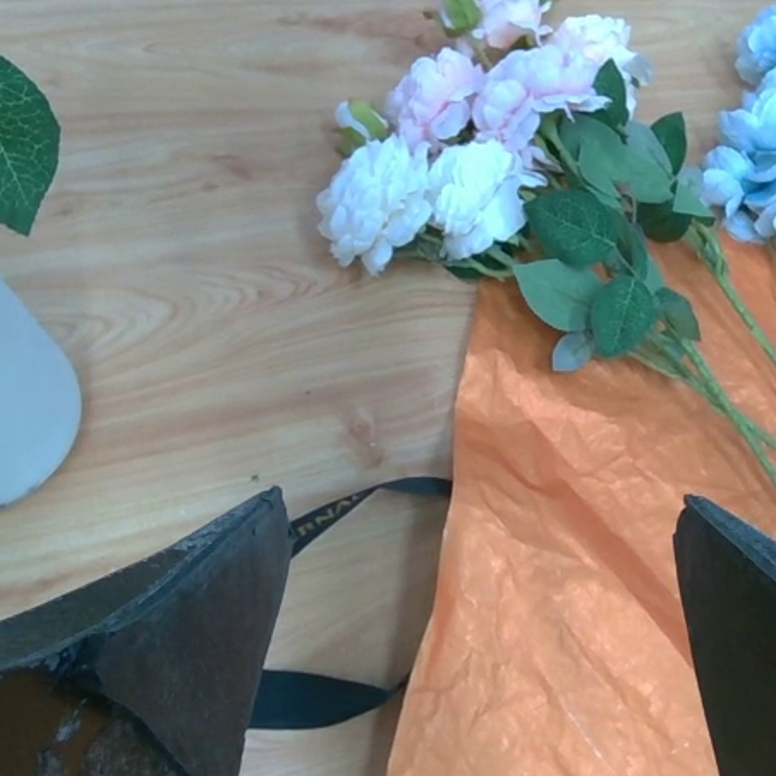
Q1. In this photo, which edge of the pink bloom at column 428, row 103 faces toward the black strap at column 301, row 703: right or left?
Options: right | left
A1. left

Q2. In a mirrored copy of this image, which would be further left, the pink bloom at column 428, row 103 or the black strap at column 301, row 703?
Options: the black strap | the pink bloom
A2. the pink bloom

